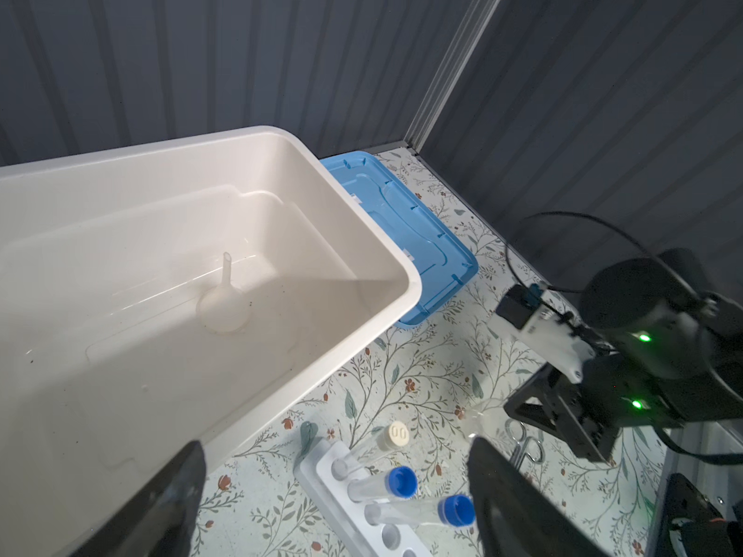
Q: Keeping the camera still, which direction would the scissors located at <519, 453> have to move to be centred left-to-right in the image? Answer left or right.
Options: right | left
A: left
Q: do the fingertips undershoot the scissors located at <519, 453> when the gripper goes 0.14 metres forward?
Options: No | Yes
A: Yes
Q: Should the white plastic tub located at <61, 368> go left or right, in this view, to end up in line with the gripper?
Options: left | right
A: right
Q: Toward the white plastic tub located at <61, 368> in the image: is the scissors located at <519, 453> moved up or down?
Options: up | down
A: up
